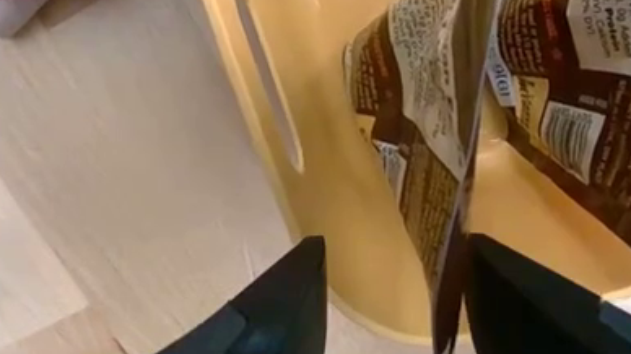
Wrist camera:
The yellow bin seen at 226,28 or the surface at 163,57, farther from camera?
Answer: surface at 163,57
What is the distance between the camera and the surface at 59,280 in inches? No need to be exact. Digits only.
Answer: 9
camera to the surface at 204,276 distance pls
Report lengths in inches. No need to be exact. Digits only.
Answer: 8
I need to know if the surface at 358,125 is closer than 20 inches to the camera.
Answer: Yep.
